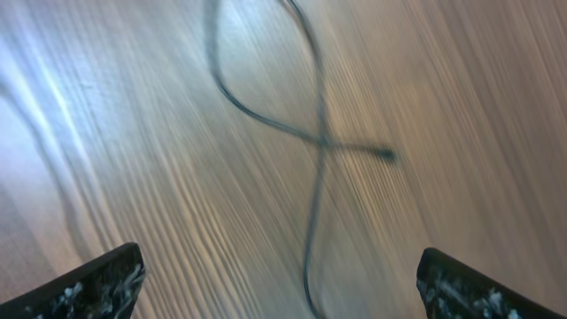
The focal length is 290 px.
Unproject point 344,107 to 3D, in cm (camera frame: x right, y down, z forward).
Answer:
(5.2, -4.6, 25.3)

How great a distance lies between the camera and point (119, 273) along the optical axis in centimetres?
8.2

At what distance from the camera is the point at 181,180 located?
249mm

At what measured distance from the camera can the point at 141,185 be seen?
247mm

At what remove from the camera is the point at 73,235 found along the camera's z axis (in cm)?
24.7

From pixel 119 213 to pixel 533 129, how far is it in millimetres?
385

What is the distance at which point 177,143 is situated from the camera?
24.6 centimetres

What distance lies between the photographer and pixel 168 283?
25.7 cm

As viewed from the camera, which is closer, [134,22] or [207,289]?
[134,22]

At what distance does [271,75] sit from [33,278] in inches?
10.75

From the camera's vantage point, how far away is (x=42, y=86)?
234mm

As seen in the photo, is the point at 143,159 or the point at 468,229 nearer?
the point at 143,159

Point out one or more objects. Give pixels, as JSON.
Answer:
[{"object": "cable", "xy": [312, 221]}]

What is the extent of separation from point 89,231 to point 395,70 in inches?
11.95

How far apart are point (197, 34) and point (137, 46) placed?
0.164 feet

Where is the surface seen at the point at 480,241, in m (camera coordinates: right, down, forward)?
(0.188, 0.078, 0.273)

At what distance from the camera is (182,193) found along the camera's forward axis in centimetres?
25.0
